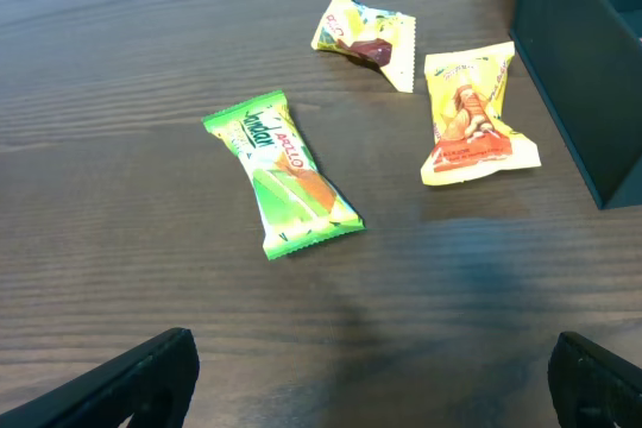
The fingertips would draw even with the green packet near (308, 214) after a forward move of 0.12 m.
The TCP must translate sideways to align with the green packet near (308, 214), by 0.03 m left.
Per the wrist feed, pointing the jaws at the crinkly yellow snack packet near (369, 33) needs a move up.
Looking through the camera, the crinkly yellow snack packet near (369, 33) is about 0.29 m away.
